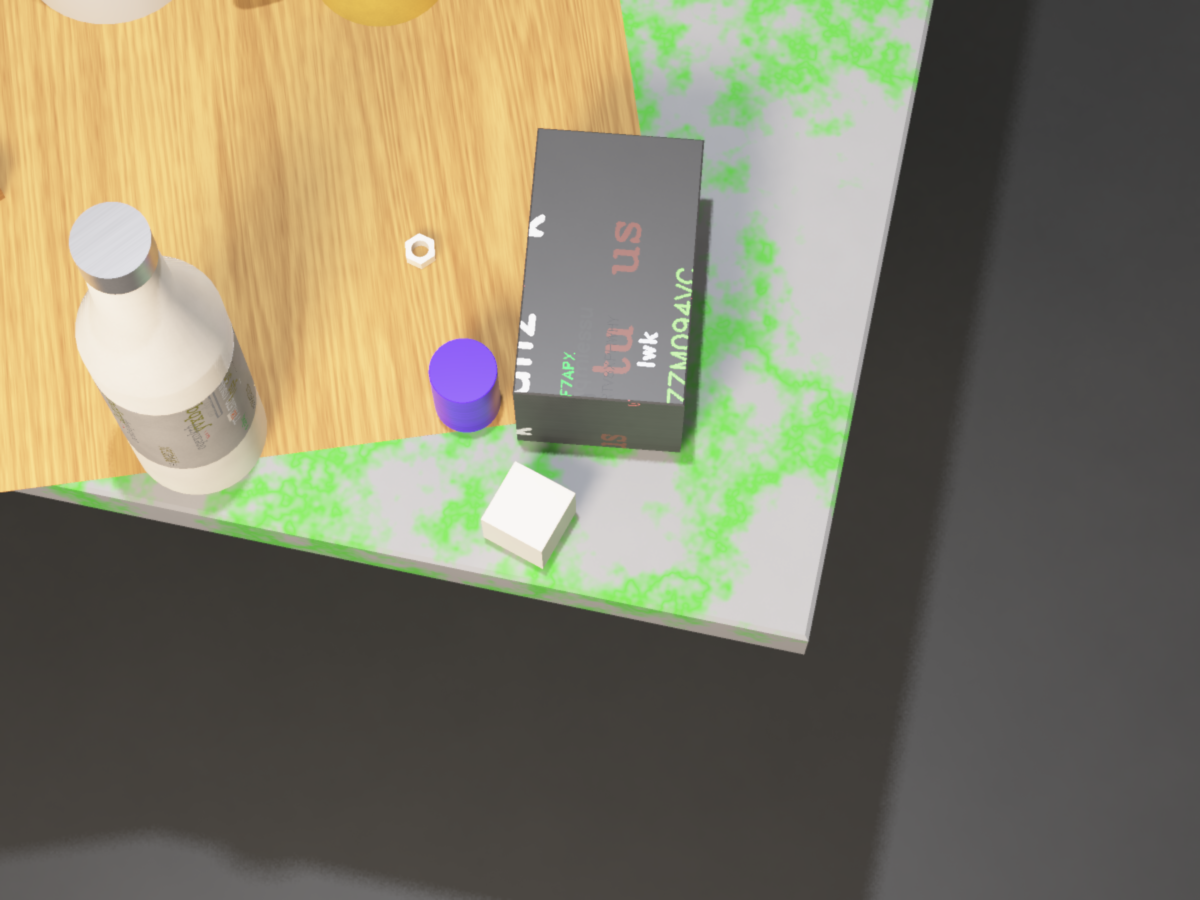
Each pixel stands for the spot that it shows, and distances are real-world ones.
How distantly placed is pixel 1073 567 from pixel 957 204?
0.903 feet

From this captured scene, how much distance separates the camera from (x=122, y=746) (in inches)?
71.70

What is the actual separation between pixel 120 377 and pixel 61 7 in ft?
0.900

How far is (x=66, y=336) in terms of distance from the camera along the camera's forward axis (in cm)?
122.6

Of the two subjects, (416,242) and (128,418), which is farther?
(416,242)

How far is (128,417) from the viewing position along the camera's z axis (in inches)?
43.60

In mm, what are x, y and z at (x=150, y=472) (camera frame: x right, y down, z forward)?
(-198, 10, 1196)

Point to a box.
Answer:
(608, 290)

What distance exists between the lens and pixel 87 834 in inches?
71.01

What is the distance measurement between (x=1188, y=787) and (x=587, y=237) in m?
0.821

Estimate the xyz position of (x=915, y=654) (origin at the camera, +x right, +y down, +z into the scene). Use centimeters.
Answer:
(21.3, 13.8, 183.9)

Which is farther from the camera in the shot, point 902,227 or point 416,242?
point 902,227

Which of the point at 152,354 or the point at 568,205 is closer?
the point at 152,354

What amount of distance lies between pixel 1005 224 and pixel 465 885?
23.63 inches

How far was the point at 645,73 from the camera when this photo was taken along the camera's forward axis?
1264 mm

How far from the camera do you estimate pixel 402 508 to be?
3.946 ft

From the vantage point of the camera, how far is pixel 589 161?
1.177 metres

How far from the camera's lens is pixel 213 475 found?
118.2 cm

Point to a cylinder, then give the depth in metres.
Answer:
(465, 385), 1.174 metres
